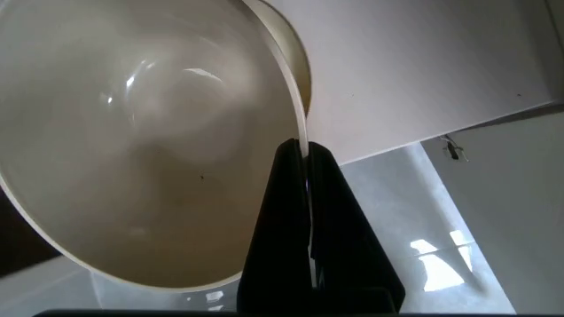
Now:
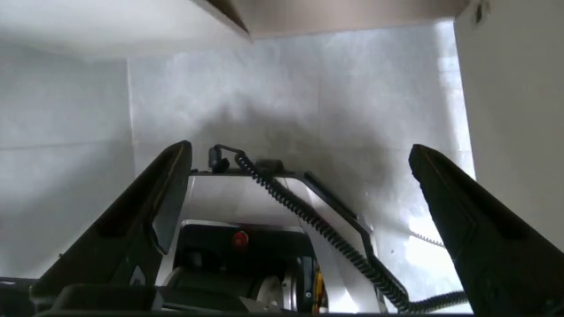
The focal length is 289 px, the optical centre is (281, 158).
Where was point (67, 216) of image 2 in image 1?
out of view
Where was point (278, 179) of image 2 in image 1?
out of view
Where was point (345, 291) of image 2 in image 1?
out of view
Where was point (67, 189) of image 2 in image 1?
out of view
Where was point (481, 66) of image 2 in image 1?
[471, 191]
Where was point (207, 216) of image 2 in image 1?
out of view
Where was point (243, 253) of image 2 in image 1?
out of view
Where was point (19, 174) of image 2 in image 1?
out of view
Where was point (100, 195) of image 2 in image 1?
out of view
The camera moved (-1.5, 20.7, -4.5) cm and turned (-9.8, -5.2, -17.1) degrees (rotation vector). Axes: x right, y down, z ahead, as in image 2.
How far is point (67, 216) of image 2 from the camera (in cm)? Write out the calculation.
In image 1: out of view, so can't triangulate
Depth ≈ 70.3 cm
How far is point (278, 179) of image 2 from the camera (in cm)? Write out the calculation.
In image 1: out of view, so can't triangulate
Depth ≈ 51.0 cm
